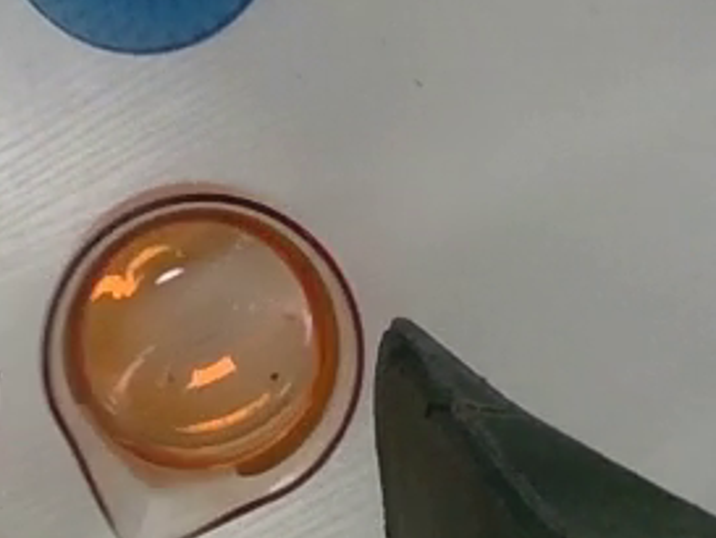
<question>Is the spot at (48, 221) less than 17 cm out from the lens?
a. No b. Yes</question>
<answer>a. No</answer>
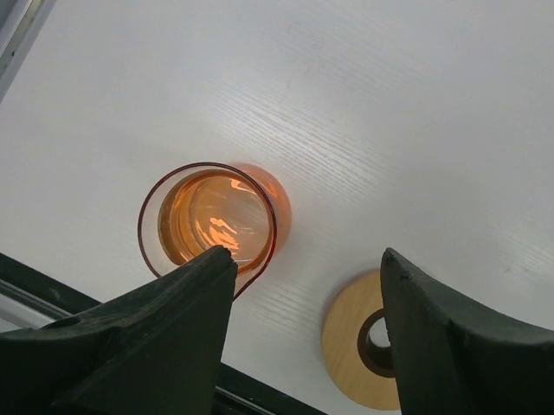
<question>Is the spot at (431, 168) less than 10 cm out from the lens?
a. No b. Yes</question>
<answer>a. No</answer>
